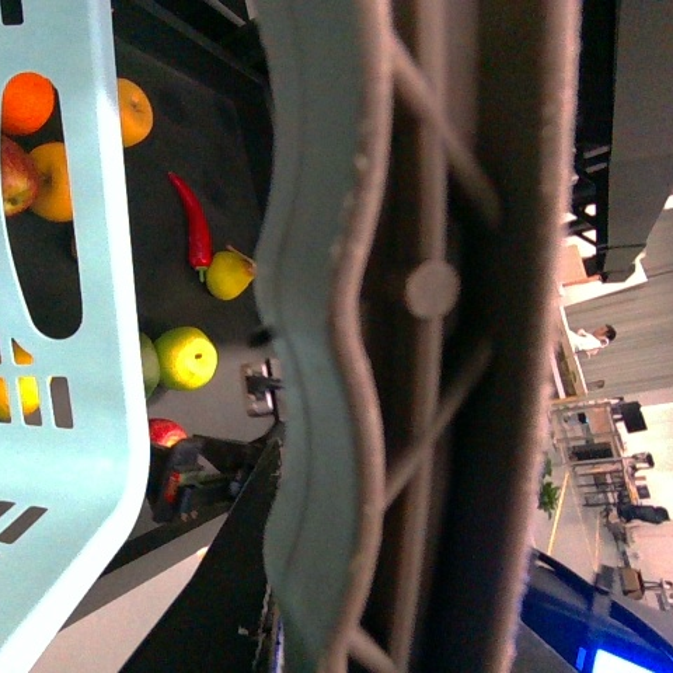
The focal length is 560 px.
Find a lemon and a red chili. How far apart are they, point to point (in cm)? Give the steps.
Lemon: at (232, 272), depth ≈ 78.8 cm
Red chili: at (199, 234), depth ≈ 78.2 cm
Difference across the image ≈ 6.9 cm
Depth difference = 78.8 - 78.2 = 0.6 cm
Total distance = √(difference across the image² + depth difference²) = √(6.9² + 0.6²) = 6.9 cm
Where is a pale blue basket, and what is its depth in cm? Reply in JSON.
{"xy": [72, 480], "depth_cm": 22.8}
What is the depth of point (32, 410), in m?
0.258
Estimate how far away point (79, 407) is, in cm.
22.9
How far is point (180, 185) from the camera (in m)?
0.788
